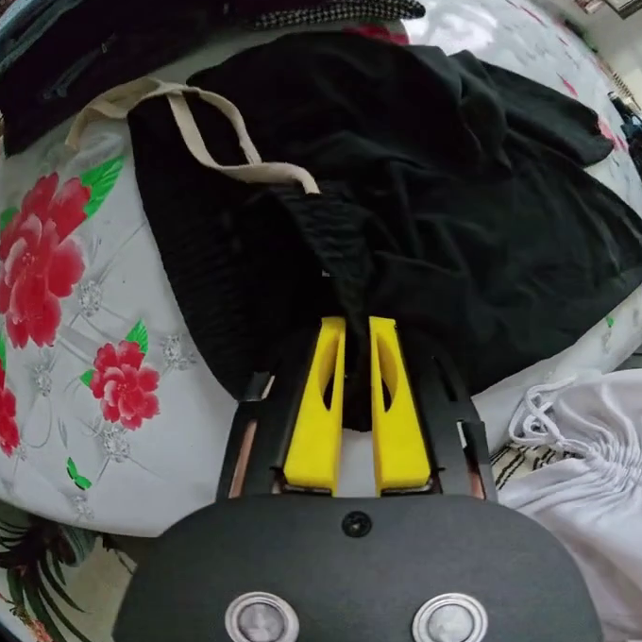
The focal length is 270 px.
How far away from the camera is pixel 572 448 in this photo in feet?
0.555

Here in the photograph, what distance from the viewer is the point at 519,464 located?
20.8cm

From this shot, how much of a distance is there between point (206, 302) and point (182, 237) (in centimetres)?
6.2

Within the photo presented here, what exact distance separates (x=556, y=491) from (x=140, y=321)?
40.5 centimetres

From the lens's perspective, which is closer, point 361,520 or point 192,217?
point 361,520

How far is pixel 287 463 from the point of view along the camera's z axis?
6.6 cm

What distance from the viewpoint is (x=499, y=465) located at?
22.8cm

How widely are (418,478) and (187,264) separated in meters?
0.220

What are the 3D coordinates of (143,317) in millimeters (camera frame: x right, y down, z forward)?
(-160, -2, 213)

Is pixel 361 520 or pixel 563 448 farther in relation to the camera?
pixel 563 448

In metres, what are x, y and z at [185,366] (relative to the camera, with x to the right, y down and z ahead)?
(-0.118, 0.039, 0.215)

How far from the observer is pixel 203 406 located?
0.213m

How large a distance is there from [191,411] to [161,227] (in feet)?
0.530

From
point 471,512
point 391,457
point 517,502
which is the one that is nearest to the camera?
point 471,512

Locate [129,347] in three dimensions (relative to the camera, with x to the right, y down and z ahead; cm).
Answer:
(-17.6, 2.4, 21.0)

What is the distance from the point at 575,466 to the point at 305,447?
0.261m

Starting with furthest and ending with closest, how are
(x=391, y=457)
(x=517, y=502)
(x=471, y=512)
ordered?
(x=517, y=502), (x=391, y=457), (x=471, y=512)

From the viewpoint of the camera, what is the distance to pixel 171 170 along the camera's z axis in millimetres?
203

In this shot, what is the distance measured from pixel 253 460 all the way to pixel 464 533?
0.183 ft

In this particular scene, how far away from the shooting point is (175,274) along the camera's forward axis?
209 millimetres

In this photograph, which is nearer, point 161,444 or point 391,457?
point 391,457

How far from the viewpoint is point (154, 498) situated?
7.78 inches

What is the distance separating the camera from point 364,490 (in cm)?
22.1
